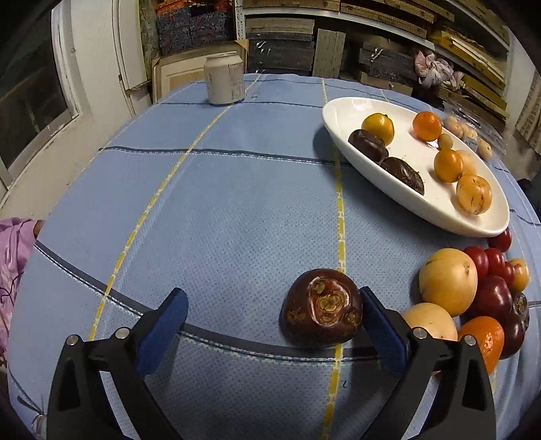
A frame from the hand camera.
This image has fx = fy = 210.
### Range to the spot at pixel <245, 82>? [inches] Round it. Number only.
15

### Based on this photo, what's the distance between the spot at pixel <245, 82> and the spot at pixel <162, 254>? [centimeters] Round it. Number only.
45

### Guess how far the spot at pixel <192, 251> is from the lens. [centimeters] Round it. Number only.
13

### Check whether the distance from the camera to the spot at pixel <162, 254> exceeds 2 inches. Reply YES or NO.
YES.

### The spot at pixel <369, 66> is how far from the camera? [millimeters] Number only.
825

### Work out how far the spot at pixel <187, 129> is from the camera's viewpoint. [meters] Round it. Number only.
0.24

